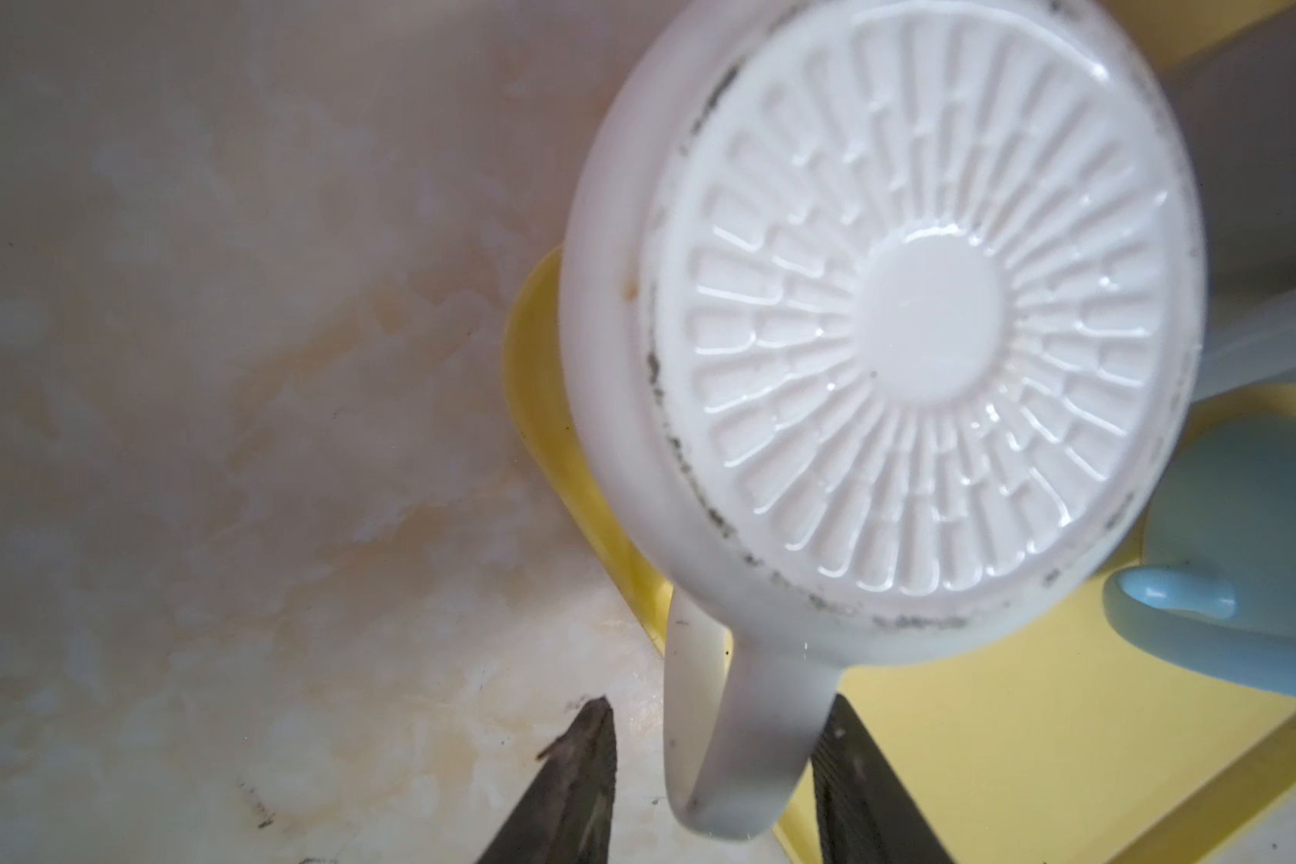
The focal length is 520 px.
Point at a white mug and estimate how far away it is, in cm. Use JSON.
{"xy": [883, 279], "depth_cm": 6.4}
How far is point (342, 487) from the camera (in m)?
0.136
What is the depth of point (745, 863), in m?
0.167
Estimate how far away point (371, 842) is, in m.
0.147
